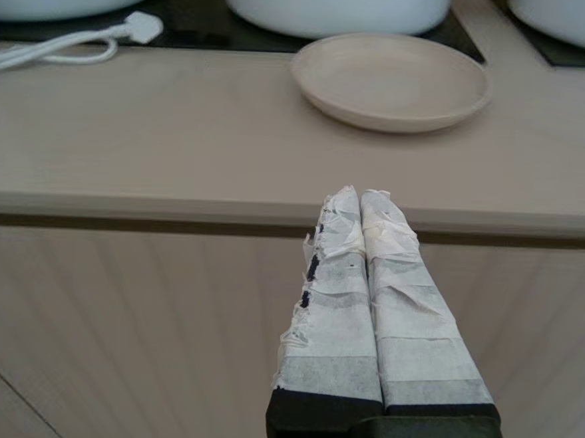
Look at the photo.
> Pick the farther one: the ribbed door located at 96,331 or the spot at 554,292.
The ribbed door located at 96,331.
